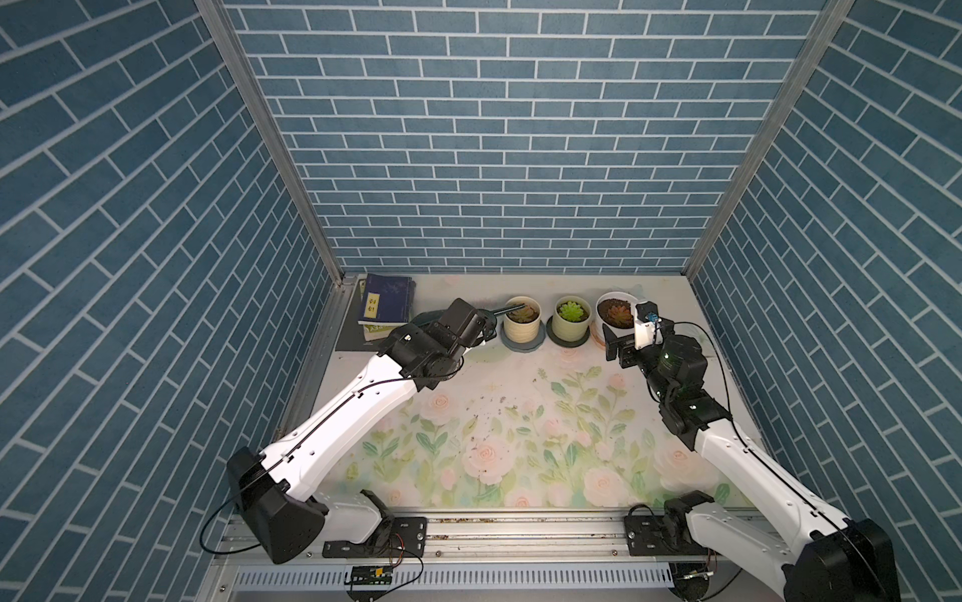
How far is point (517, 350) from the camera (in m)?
1.036
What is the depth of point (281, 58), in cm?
78.8
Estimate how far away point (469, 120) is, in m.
0.884
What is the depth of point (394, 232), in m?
1.135
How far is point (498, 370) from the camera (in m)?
1.009
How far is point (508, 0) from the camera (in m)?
0.707
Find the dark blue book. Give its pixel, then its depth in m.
(379, 288), 1.087 m
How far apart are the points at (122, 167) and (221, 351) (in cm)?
35.9
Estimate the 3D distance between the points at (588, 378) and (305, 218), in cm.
91.6
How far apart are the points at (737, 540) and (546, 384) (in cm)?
51.2
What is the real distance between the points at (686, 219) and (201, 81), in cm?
121.5
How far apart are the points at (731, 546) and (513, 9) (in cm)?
100.5
